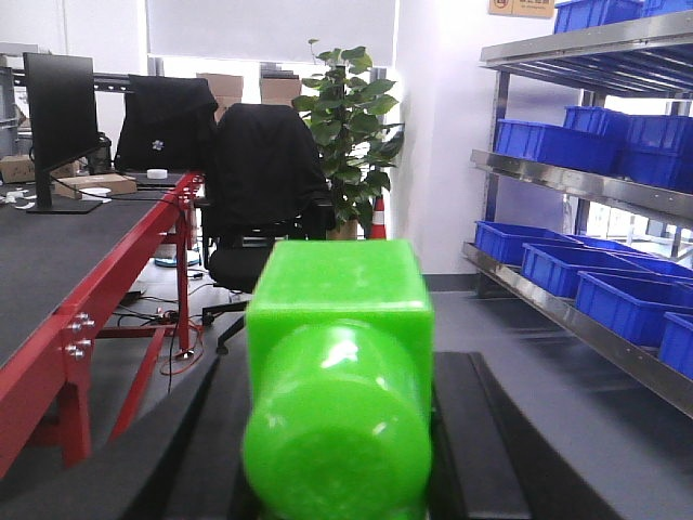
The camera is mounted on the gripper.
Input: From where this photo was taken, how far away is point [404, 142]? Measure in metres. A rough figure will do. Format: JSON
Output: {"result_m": 3.5}
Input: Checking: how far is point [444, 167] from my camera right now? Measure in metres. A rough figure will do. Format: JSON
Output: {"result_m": 3.1}
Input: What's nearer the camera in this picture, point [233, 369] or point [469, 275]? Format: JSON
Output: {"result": "point [233, 369]"}
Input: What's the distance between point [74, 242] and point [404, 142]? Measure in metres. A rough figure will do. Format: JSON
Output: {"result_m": 2.5}
